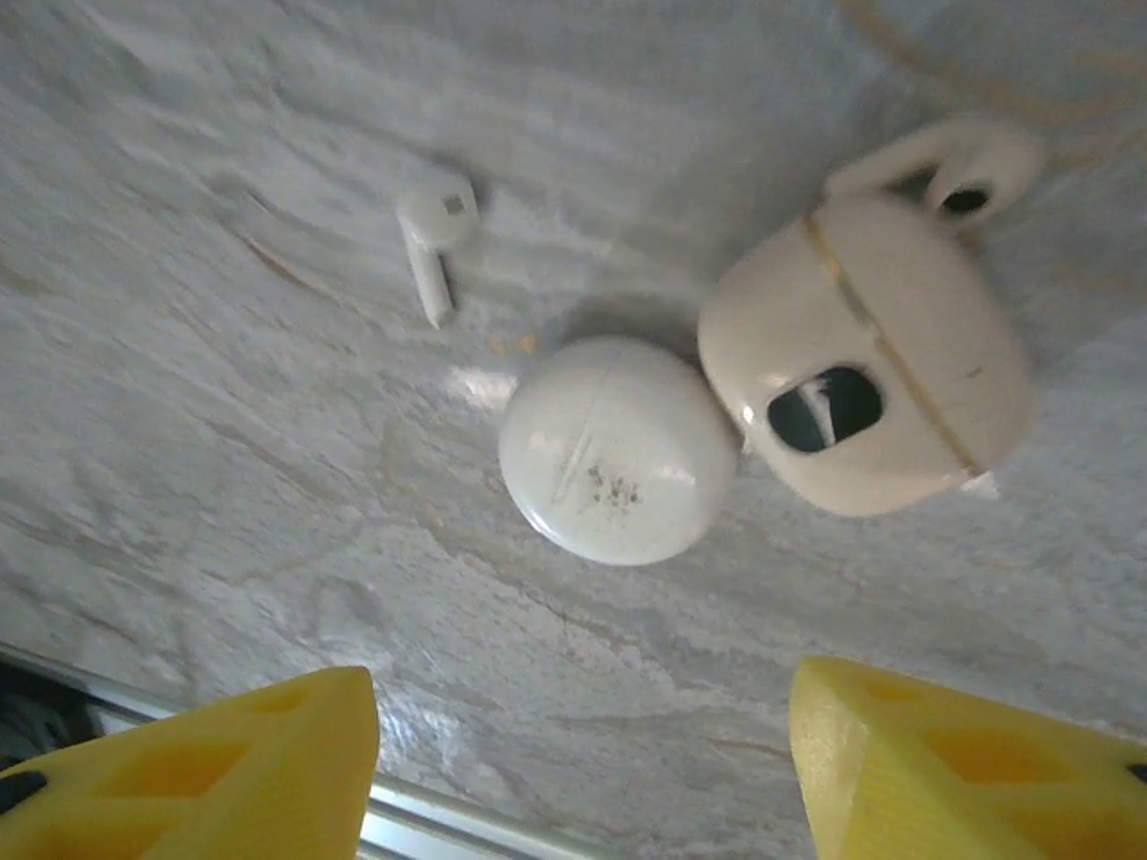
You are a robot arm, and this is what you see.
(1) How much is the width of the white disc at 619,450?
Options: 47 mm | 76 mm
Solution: 47 mm
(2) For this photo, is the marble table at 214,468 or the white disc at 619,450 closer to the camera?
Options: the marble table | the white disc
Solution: the white disc
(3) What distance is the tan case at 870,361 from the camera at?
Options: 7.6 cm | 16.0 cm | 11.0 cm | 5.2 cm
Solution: 11.0 cm
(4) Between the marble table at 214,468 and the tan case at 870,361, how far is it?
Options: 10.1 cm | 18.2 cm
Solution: 18.2 cm
